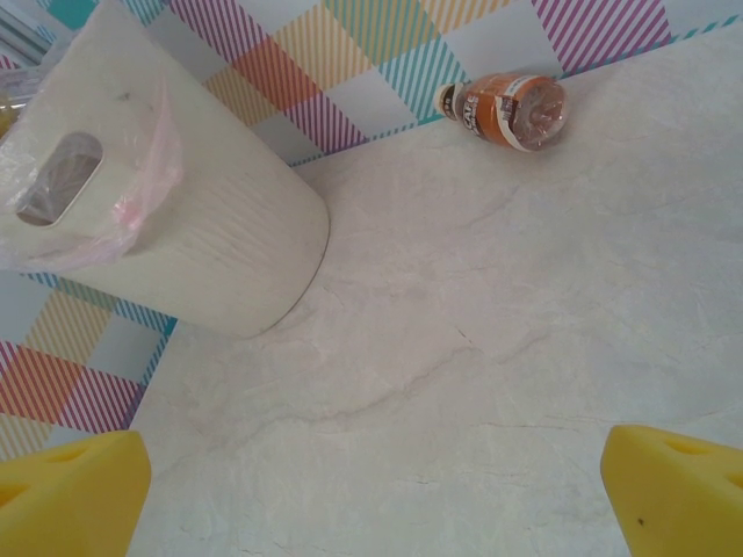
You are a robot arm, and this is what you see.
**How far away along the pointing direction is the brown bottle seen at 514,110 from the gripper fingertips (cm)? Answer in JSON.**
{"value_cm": 30.9}

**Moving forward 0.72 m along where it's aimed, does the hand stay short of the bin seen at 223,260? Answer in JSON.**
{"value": false}

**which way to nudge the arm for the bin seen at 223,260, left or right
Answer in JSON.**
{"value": "left"}

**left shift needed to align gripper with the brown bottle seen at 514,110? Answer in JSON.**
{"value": false}

